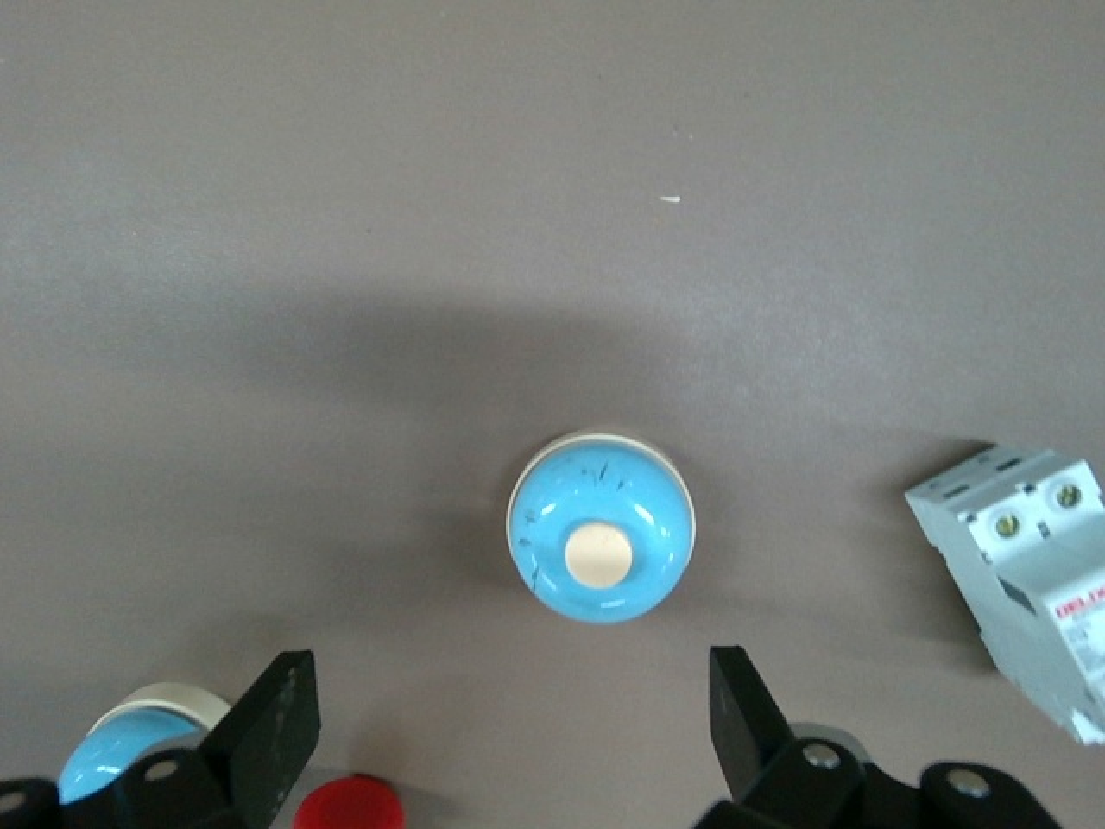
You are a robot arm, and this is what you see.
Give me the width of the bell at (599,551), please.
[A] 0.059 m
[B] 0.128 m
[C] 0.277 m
[A] 0.059 m
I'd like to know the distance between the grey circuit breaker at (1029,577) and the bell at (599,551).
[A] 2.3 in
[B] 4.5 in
[B] 4.5 in
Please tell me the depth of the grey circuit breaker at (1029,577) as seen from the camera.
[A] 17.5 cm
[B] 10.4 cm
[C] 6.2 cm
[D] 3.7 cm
[A] 17.5 cm
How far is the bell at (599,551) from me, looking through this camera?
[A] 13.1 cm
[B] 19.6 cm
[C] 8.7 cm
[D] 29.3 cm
[B] 19.6 cm
